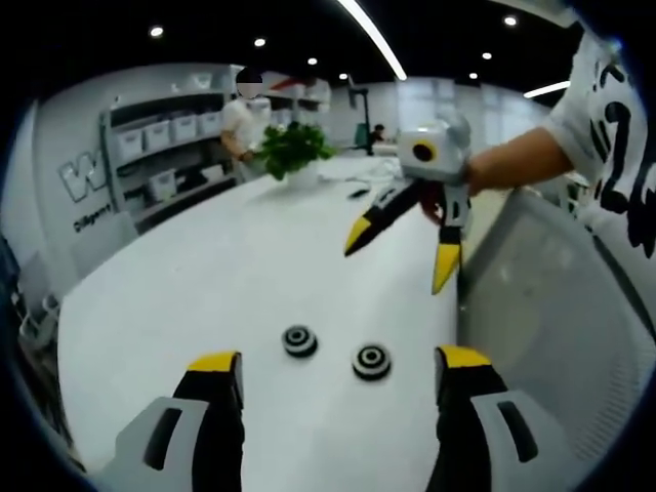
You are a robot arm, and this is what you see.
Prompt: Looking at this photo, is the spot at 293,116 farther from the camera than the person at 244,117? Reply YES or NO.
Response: YES.

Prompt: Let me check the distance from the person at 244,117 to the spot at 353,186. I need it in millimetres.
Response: About 1084 millimetres.

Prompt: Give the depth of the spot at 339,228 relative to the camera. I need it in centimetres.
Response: About 55.4 centimetres.

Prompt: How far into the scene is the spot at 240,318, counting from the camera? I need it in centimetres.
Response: About 30.3 centimetres.

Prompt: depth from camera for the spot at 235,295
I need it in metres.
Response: About 0.349 metres.

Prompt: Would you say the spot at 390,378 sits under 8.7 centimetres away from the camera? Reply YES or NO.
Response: NO.

